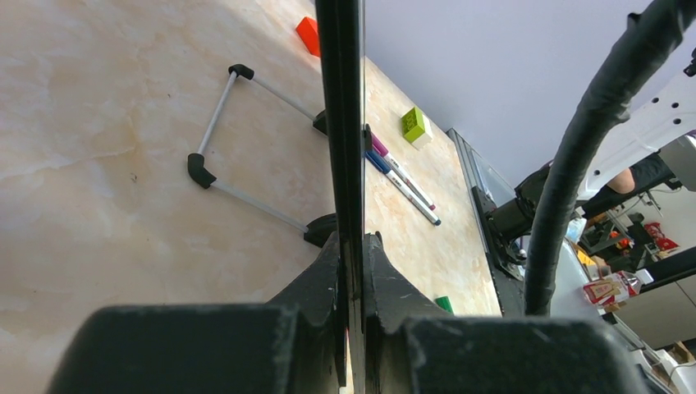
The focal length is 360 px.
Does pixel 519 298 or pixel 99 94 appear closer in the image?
pixel 99 94

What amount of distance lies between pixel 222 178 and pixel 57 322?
131 millimetres

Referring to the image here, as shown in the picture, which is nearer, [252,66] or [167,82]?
[167,82]

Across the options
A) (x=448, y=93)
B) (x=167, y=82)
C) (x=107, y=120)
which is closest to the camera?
(x=107, y=120)

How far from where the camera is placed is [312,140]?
1.223 ft

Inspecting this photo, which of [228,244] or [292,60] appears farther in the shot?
[292,60]

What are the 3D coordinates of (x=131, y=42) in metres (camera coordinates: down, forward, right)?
(-0.117, 0.266, -0.168)

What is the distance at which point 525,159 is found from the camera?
0.917 meters

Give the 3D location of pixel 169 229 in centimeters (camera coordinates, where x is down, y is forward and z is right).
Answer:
(1.9, 20.5, -10.7)

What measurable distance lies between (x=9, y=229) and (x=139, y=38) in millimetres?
185

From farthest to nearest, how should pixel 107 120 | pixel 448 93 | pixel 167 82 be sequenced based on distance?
pixel 448 93 → pixel 167 82 → pixel 107 120

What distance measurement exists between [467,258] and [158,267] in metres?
0.408

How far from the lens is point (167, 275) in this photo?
0.191 metres

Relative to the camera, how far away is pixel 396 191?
453mm

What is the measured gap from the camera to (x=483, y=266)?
1.710 ft

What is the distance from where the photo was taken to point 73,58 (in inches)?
8.75

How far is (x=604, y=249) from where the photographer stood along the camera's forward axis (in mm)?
3556

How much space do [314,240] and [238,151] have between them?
0.307ft

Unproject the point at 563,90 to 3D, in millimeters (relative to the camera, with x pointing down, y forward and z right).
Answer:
(-242, 800, 477)

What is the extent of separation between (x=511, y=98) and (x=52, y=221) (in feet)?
2.815

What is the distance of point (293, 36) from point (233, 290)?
39.5 cm

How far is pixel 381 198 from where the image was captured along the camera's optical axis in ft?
1.360

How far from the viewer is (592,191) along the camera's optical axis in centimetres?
51.3
